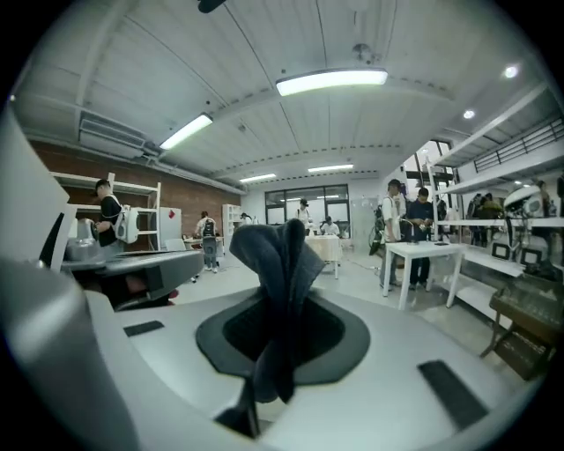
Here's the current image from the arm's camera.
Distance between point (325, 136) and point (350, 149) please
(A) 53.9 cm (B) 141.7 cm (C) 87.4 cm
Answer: C
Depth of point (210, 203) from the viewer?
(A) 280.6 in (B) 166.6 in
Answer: B
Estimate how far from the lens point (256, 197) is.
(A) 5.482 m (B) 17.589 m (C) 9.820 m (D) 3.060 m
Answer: A
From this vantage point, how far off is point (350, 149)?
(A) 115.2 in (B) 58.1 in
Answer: A
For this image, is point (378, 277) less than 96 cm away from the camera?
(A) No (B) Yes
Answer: A
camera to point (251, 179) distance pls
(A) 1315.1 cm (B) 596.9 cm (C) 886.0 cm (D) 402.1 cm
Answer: D
